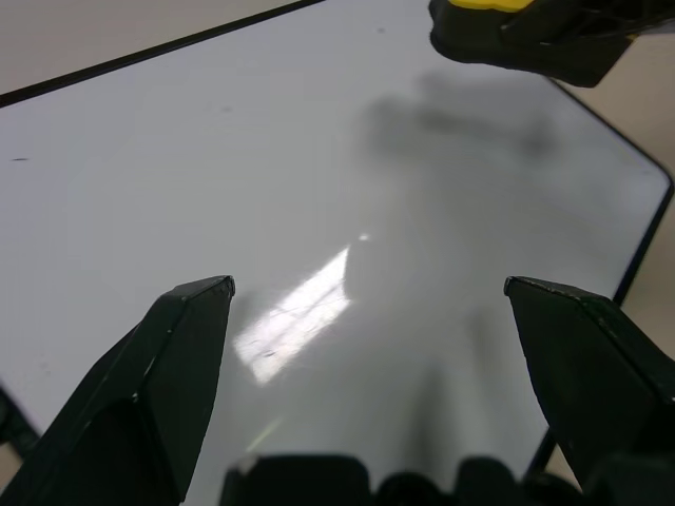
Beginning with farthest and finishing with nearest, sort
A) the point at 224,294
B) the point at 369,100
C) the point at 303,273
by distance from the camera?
the point at 369,100 > the point at 303,273 > the point at 224,294

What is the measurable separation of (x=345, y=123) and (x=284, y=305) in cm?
8.4

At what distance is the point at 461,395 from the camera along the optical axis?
0.393 ft

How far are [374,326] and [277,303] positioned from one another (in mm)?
30

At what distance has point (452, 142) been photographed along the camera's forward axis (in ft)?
0.584

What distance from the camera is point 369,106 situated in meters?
0.178

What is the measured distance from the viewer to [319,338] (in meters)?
0.122

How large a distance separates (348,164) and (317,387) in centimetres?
8.4

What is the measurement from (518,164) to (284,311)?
0.126 m

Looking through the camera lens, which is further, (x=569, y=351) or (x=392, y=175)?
(x=392, y=175)

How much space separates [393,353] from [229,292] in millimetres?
53

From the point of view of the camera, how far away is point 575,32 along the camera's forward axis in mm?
119

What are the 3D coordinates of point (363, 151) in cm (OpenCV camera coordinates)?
(1.0, -4.1, 16.5)

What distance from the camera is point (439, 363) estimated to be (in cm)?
12.4

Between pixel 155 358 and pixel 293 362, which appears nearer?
pixel 155 358

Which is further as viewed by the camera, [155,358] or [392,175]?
[392,175]

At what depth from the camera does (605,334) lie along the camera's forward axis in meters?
0.068

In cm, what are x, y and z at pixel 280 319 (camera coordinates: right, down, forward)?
(-1.7, 1.9, 12.3)

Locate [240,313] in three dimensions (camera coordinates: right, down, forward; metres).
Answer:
(-0.028, 0.017, 0.122)

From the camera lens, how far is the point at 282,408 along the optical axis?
11.1 cm

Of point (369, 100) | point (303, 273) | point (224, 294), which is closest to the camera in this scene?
point (224, 294)

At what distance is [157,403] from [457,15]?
0.437 feet

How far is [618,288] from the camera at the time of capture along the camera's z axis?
0.162 meters
